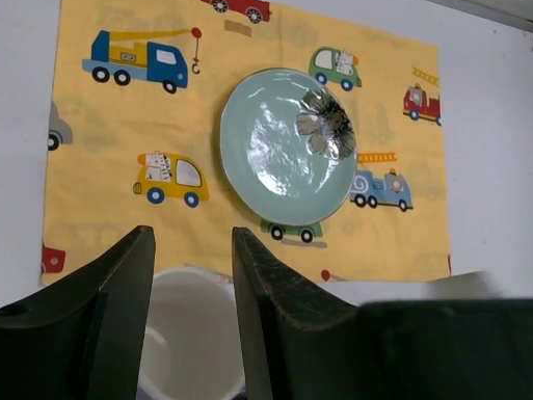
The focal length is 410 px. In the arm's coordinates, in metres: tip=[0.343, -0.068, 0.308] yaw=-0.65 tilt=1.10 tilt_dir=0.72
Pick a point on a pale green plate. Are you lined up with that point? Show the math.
Pale green plate: pixel (271, 157)
Spot straight below the gripper: (99, 251)
Offset right in the image ≈ 0.202 m
Offset up in the image ≈ 0.116 m
Image right, in the arm's axes = (cos(yaw), sin(yaw)) = (cos(-0.65), sin(-0.65)) = (0.796, -0.605)
Image up, in the arm's axes = (-sin(yaw), cos(yaw)) = (0.605, 0.796)
Move = offset right × image right + offset up × image up = 0.202 × (0.796, -0.605) + 0.116 × (0.605, 0.796) = (0.231, -0.030) m
New position = tip + move = (0.343, -0.068) + (0.231, -0.030) = (0.574, -0.098) m
Length of the move = √(0.231² + (-0.030)²) = 0.233 m
Lined up (within 0.02 m)? 0.233 ≥ 0.02, so no
